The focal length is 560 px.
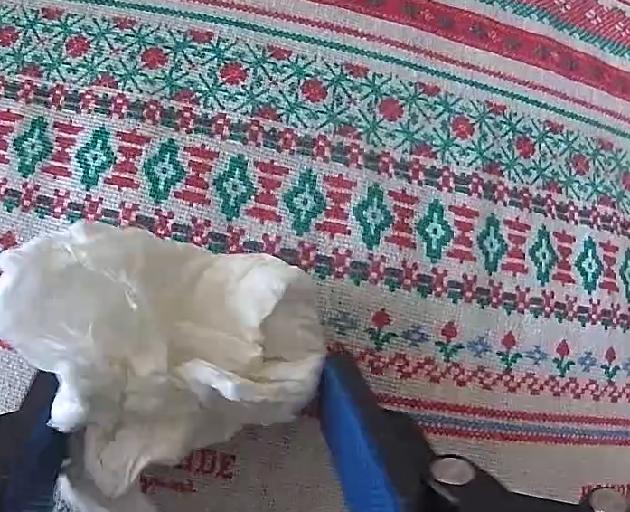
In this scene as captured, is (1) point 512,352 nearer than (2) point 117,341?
No

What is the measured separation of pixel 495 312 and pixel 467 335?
10mm

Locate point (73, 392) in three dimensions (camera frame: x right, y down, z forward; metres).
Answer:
(-0.042, 0.025, 0.089)

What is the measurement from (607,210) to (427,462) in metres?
0.111

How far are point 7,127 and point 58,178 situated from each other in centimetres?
2.1

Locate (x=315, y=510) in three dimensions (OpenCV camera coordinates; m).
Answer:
(0.002, 0.060, 0.122)

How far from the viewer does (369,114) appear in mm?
145

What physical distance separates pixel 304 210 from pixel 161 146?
0.038 metres

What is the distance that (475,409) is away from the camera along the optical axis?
135mm

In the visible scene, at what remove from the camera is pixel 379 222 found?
0.456ft

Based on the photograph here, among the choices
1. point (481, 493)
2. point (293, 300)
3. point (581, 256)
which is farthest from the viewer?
point (581, 256)

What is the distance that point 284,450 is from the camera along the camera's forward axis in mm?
123

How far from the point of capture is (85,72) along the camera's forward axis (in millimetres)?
129

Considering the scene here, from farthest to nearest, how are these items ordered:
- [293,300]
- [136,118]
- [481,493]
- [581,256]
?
[581,256] → [136,118] → [293,300] → [481,493]

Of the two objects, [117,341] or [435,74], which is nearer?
[117,341]

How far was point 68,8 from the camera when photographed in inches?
5.17

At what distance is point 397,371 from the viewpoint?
133 mm

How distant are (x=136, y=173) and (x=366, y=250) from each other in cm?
5.9

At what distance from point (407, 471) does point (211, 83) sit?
0.103m

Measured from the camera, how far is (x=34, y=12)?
0.422ft

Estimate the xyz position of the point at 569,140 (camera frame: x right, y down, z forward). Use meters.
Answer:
(0.081, -0.034, 0.158)

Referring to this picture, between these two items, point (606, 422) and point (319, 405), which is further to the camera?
point (606, 422)

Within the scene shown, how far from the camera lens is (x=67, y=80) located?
0.128 m
